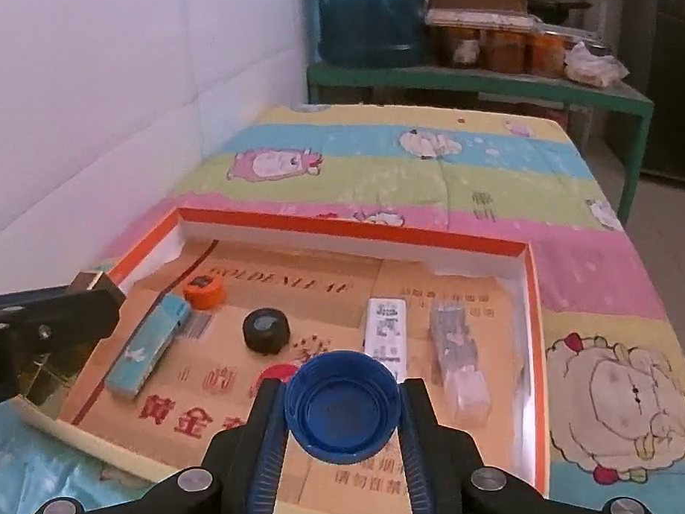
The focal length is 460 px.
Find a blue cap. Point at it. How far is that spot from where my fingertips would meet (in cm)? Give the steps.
Where the fingertips would meet: at (350, 399), depth ~ 12.9 cm
Blue cap: at (344, 399), depth ~ 11.5 cm
Ahead = object depth - fingertip depth = 11.5 - 12.9 = -1.4 cm
Right of the fingertips ~ -0.2 cm
Down from the fingertips ~ -0.4 cm
Straight-line distance = sqrt(ahead**2 + right**2 + down**2) = sqrt((-1.4)**2 + (-0.2)**2 + (-0.4)**2) = 1.5 cm
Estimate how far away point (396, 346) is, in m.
0.27
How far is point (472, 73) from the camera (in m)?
0.92
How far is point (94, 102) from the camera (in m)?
0.37
